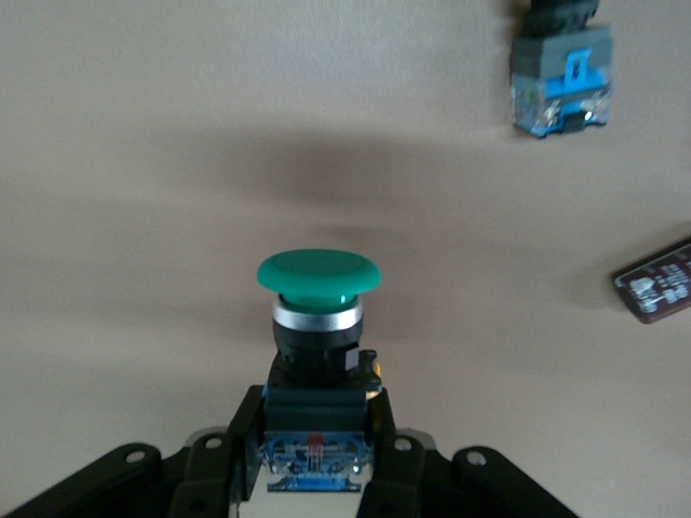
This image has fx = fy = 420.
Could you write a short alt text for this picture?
A black robotic gripper and a push button with a green cap are seen above a plain pale surface, with two other small items off to the right.
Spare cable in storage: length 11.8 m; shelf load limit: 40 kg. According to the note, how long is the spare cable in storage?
11.8 m
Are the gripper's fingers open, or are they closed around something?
The fingers are closed around the body of a push button.
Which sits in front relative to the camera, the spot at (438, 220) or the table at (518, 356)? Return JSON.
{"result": "spot at (438, 220)"}
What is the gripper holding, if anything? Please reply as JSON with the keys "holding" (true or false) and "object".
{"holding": true, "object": "push button with a green cap"}
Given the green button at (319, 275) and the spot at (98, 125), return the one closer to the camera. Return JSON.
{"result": "green button at (319, 275)"}
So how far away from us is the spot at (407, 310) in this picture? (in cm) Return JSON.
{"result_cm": 25.0}
